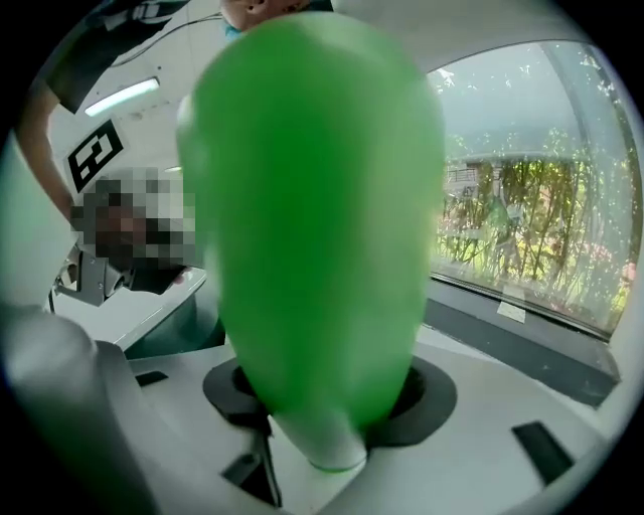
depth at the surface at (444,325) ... 17 cm
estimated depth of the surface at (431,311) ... 19 cm
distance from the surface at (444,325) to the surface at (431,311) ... 3 cm
